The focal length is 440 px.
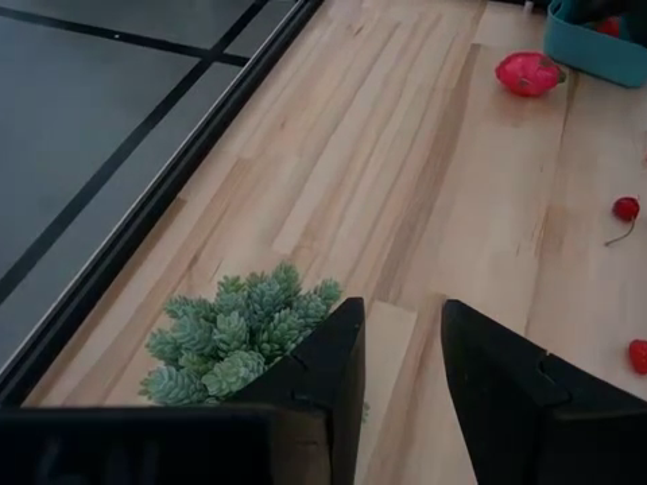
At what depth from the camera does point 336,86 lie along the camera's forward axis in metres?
0.579

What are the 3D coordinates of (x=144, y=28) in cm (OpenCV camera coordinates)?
(-93.2, -112.3, 238.0)

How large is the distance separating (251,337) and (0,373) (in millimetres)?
270

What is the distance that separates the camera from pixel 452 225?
437mm

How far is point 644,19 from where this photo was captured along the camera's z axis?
0.432 meters

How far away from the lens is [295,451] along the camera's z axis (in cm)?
4.1

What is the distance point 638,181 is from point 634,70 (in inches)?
5.98

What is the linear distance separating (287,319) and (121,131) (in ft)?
6.312

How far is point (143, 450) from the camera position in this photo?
0.037 meters

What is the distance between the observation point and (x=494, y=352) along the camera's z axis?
0.073 m

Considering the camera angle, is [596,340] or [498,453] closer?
[498,453]

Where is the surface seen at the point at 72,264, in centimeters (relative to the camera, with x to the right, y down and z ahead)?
(-84.6, 7.6, 154.9)

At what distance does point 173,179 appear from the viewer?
19.66 inches

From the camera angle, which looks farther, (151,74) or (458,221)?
(151,74)

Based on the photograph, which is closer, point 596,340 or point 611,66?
point 596,340

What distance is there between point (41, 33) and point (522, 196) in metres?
2.834

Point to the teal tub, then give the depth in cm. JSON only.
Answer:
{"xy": [609, 54], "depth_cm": 48.8}

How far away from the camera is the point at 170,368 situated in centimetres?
26.6
